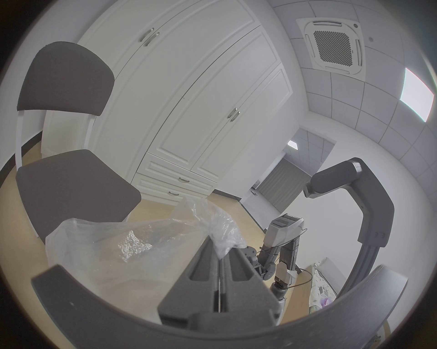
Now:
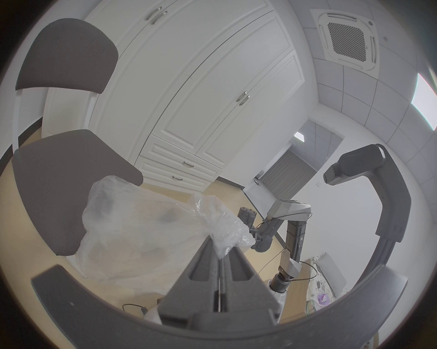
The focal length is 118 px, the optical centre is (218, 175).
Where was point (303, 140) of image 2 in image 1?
[296, 148]
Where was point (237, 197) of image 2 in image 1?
[234, 209]
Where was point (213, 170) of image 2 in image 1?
[208, 184]
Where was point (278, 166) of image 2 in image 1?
[274, 175]
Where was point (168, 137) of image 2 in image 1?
[164, 155]
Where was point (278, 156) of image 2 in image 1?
[274, 165]
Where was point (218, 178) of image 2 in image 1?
[214, 191]
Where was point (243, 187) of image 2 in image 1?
[240, 199]
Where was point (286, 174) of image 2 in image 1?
[282, 182]
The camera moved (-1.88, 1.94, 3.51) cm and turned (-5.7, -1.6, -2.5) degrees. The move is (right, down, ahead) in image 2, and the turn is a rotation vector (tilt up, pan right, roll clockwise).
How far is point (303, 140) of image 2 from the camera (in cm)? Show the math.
In image 1: (296, 148)
Lens distortion: too large to triangulate
Depth by eye ≈ 423.0 cm
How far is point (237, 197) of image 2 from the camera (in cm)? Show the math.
In image 1: (234, 209)
Lens distortion: small
Without the rotation = (234, 209) rotated by (5.7, 1.6, 2.5) degrees = (236, 197)
Parallax in x = 236 − 237 = -1 px, too small to triangulate
Depth by eye ≈ 229.2 cm
